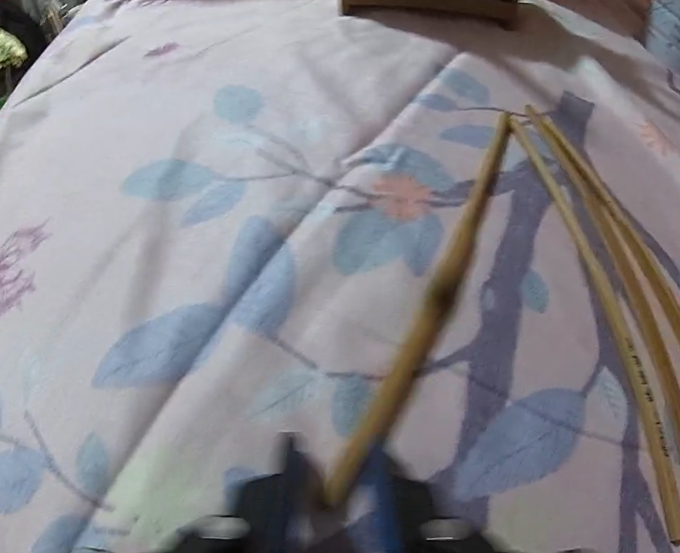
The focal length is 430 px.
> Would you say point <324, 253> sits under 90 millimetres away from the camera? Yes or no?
no
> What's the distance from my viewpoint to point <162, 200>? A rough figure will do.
7 inches
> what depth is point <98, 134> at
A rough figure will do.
8 inches
